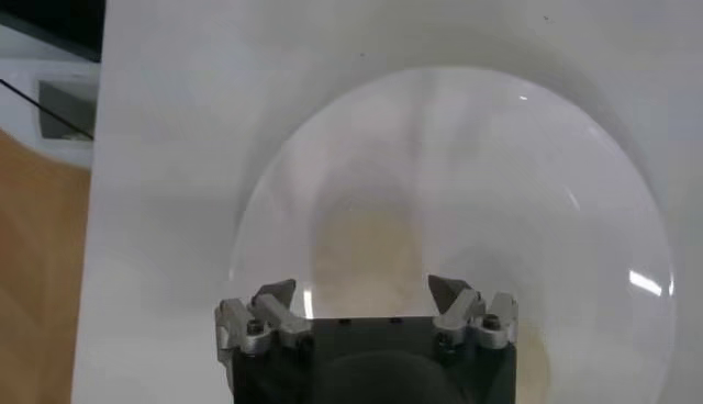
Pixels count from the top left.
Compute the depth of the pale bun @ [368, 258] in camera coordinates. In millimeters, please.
274 millimeters
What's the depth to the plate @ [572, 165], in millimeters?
279 millimeters
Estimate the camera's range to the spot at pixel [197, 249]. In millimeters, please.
275 millimeters
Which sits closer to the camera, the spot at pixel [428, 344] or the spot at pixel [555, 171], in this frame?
the spot at pixel [428, 344]
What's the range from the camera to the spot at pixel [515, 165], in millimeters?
281 millimeters
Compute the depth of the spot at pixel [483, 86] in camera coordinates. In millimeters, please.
272 millimeters
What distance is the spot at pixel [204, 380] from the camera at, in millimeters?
270 millimeters
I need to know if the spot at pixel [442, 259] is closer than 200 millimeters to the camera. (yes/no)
no
